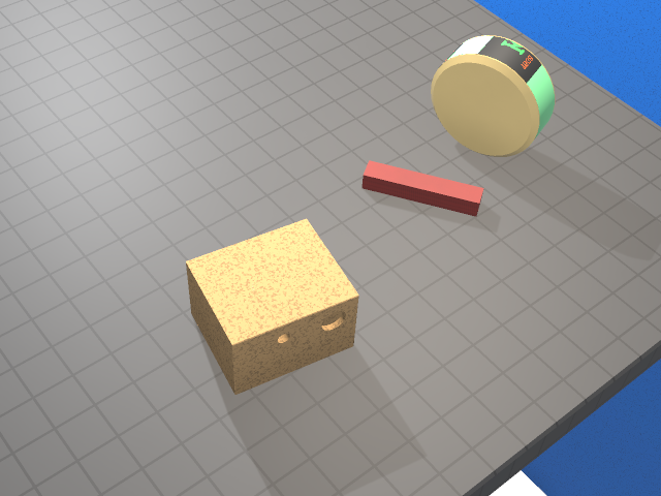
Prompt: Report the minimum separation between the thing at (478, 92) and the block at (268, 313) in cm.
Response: 16 cm

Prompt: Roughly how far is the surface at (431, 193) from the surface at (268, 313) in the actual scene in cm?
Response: 18 cm

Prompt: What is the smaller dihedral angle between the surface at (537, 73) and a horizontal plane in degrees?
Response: 40 deg

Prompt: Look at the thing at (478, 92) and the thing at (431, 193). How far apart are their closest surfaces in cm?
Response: 4 cm

